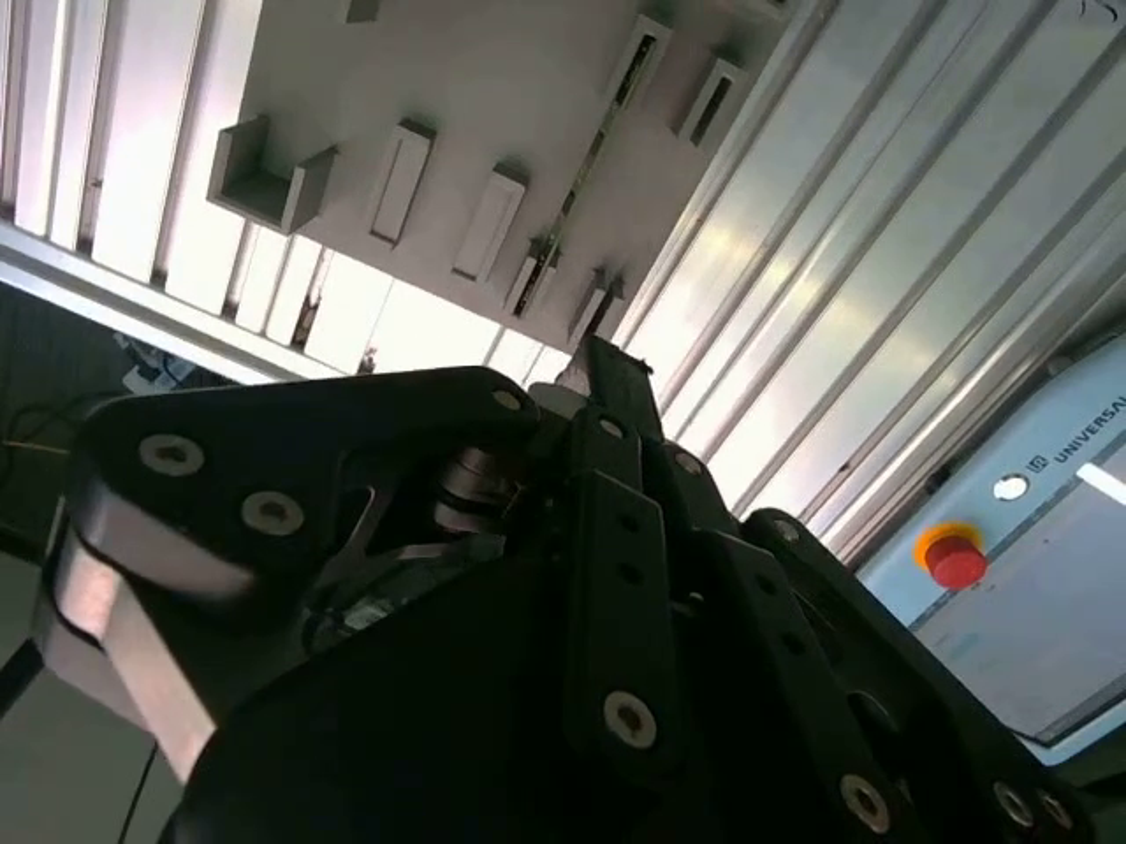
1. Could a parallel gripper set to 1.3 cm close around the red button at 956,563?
no
